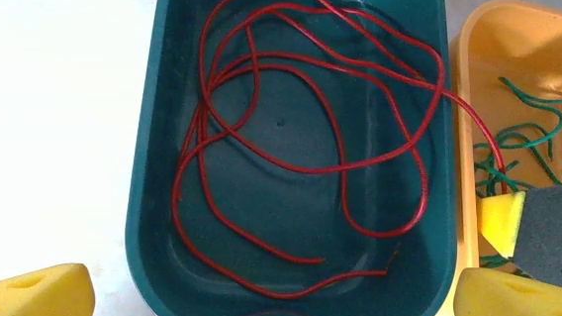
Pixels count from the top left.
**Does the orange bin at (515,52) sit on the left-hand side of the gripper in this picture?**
Nope.

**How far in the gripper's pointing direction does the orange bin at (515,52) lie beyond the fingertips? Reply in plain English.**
Along where the gripper points, the separation between its tips and the orange bin at (515,52) is 23.1 cm.

